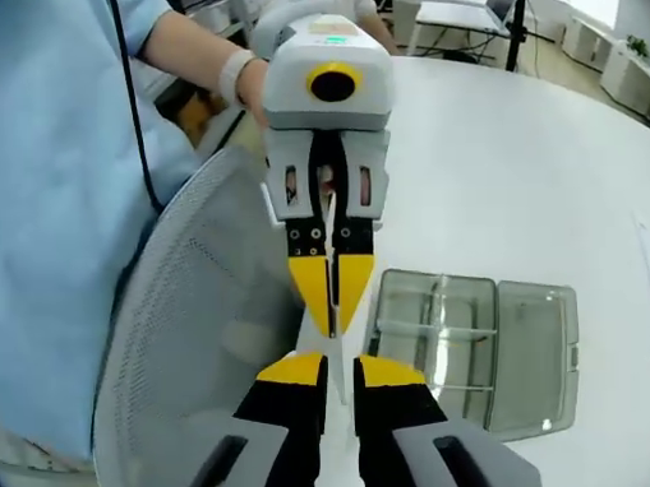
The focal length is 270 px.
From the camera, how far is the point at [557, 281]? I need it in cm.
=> Looks like 24.2 cm.
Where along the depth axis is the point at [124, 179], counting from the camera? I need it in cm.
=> About 16.7 cm.
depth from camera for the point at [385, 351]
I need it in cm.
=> Approximately 25.5 cm.
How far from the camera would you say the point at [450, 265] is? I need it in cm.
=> Approximately 28.6 cm.
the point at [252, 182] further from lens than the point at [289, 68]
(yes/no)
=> Yes
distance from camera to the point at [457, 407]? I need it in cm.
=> Estimated at 20.9 cm.
